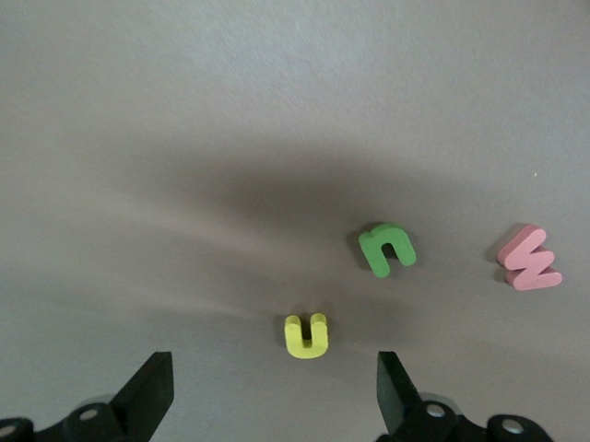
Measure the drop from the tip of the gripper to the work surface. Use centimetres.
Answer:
4 cm
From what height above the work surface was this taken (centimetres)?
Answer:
17 cm
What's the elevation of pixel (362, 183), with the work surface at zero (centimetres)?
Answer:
0 cm
